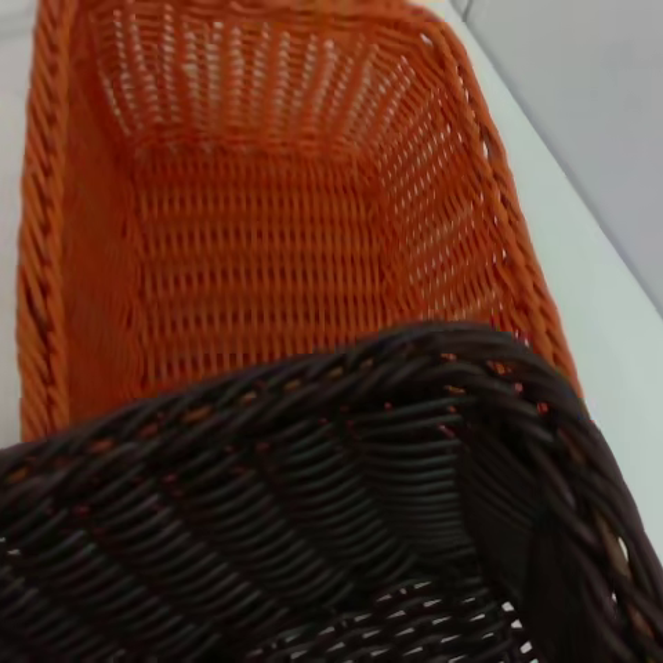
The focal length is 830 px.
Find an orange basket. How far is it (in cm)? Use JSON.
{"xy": [258, 207], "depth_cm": 43.8}
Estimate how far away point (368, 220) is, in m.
0.459
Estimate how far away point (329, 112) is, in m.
0.470
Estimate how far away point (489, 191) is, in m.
0.395
